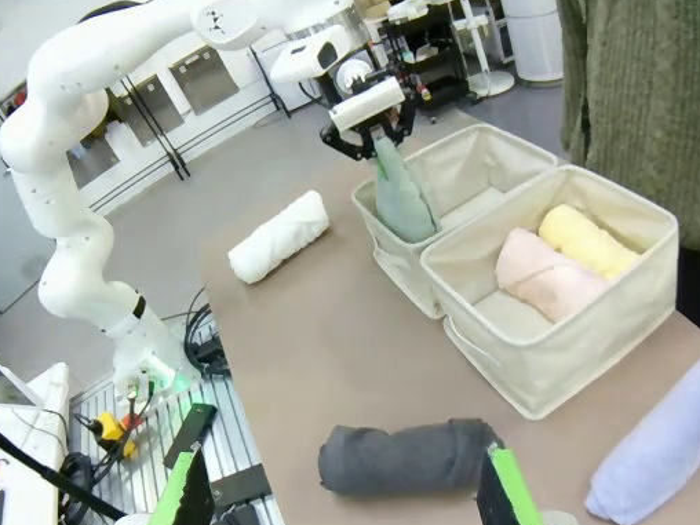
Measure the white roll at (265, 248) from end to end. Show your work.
True size ≈ 21.6 cm
Edge pixels: (234, 272), (323, 205)
Apparent size = sqrt((323 - 234)^2 + (272 - 205)^2) = 111 px
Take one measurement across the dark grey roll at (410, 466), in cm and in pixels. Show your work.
True size ≈ 7.1 cm
Edge pixels: (408, 429), (412, 492)
Apparent size = sqrt((412 - 408)^2 + (492 - 429)^2) = 63 px
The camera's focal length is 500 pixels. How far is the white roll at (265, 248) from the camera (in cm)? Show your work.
Distance from the camera = focal length * true size / apparent size = 500 * 21.6 / 111 = 97.3 cm
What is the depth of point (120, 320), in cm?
97.7
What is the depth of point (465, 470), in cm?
50.0
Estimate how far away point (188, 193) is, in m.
3.780
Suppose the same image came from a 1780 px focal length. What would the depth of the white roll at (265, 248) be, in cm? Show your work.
Distance from the camera = focal length * true size / apparent size = 1780 * 21.6 / 111 = 346.4 cm
